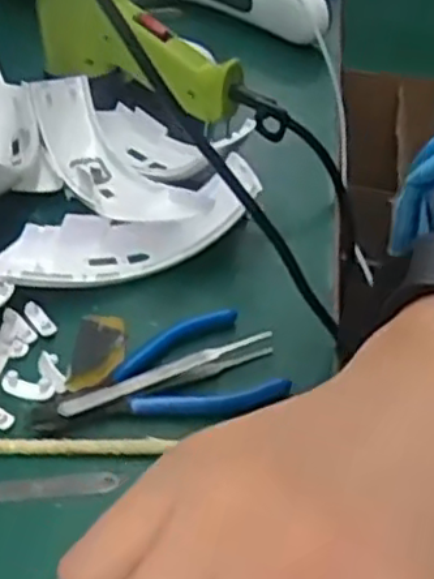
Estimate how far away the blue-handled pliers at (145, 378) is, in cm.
40.2
